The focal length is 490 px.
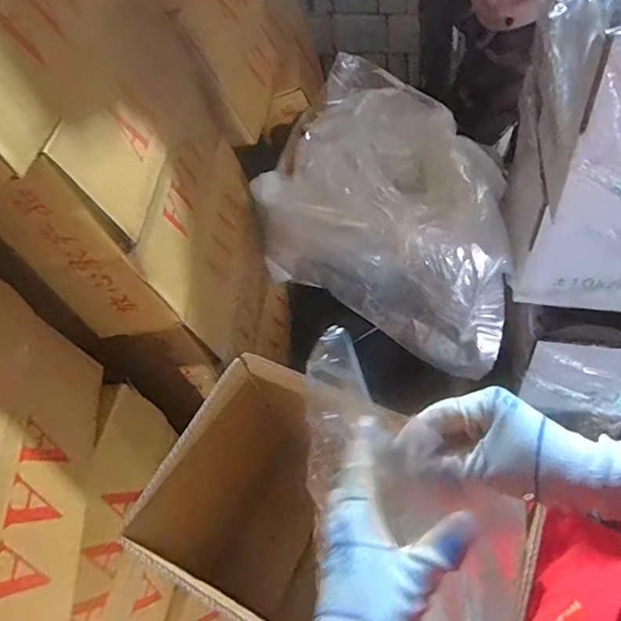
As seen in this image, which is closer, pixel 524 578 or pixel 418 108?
pixel 524 578

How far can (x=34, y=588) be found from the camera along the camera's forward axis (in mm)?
502

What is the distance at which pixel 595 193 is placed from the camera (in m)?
0.63

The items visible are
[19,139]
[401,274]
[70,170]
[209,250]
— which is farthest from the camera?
[401,274]

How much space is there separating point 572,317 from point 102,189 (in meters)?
0.86

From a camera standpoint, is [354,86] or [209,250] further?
[354,86]

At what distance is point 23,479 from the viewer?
1.685 ft

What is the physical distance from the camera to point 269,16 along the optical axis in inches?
41.71

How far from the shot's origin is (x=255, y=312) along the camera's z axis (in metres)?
1.02

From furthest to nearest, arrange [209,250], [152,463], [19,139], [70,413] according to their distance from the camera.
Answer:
[209,250] > [152,463] > [70,413] > [19,139]

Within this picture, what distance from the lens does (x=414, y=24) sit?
1.87 metres

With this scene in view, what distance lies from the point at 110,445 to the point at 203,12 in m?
0.73

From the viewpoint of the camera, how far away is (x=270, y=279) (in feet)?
3.71

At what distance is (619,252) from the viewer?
77.3cm

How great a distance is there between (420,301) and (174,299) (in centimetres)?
52.9

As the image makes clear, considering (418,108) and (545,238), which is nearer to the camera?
(545,238)

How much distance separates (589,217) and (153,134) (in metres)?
0.66

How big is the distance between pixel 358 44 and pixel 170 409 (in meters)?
1.91

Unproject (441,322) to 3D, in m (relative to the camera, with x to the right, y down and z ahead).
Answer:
(0.285, 0.023, 1.031)

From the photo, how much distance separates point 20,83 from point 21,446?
1.152 ft

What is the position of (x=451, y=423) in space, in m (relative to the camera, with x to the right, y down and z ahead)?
(0.100, 0.078, 0.342)

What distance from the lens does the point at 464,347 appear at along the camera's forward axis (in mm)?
1030

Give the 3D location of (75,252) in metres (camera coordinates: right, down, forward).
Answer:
(-0.276, -0.072, 0.606)
